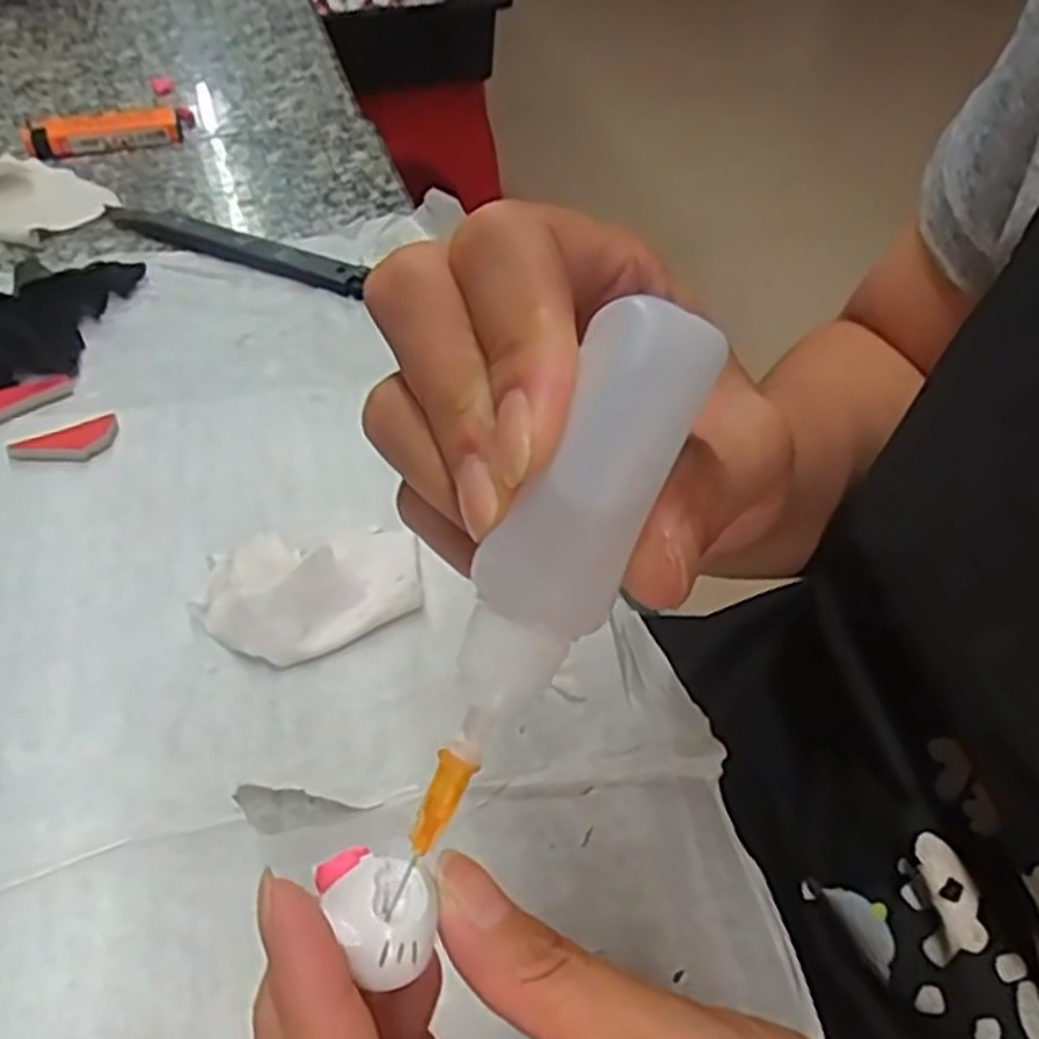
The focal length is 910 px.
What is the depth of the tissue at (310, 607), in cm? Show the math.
Edge pixels: (199, 608), (422, 593)
True size across the view ≈ 7.1 cm
Apparent size = sqrt((422 - 199)^2 + (608 - 593)^2) = 224 px
Distance = focal length * true size / apparent size = 910 * 7.1 / 224 = 28.8 cm
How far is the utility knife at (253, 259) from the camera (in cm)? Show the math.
Edge pixels: (106, 213), (365, 284)
True size across the view ≈ 12.2 cm
Apparent size = sqrt((365 - 106)^2 + (284 - 213)^2) = 269 px
Distance = focal length * true size / apparent size = 910 * 12.2 / 269 = 41.3 cm
